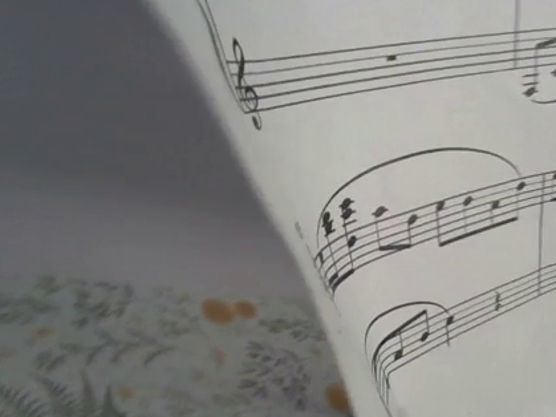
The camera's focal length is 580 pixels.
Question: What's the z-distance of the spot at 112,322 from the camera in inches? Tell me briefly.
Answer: Seen from the camera, the spot at 112,322 lies at a depth of 24.8 in.

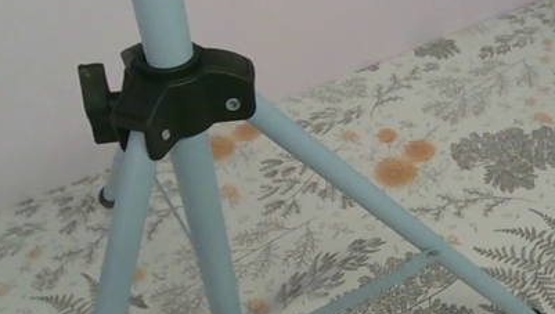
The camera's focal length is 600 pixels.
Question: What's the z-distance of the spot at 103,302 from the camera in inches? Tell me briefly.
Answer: Seen from the camera, the spot at 103,302 lies at a depth of 9.7 in.

